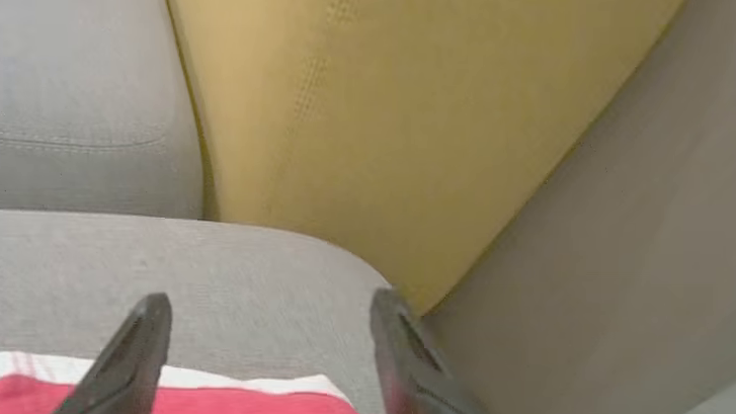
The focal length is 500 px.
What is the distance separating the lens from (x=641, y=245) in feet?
1.631

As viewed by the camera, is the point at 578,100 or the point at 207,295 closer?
the point at 207,295

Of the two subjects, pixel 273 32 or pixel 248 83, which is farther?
pixel 248 83

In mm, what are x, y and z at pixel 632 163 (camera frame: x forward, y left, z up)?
(512, -234, 37)

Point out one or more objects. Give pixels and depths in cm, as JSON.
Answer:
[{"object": "pale armrest", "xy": [707, 197], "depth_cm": 45.9}, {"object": "yellow back cushion", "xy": [404, 46], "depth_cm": 36.8}]

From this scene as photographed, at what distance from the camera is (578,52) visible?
0.418m

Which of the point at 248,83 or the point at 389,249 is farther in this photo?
the point at 389,249

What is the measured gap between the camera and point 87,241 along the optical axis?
0.267m

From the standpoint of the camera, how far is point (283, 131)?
16.51 inches

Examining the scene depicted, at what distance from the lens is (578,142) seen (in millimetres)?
554

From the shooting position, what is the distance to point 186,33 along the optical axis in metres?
0.602

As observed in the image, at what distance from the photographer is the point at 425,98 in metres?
0.398

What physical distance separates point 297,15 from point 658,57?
0.323 metres

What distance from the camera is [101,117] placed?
398 mm

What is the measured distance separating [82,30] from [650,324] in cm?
60.1

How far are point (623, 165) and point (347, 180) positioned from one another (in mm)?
262

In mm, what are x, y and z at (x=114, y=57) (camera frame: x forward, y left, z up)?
(466, 244, 148)

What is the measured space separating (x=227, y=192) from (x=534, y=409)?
16.14 inches
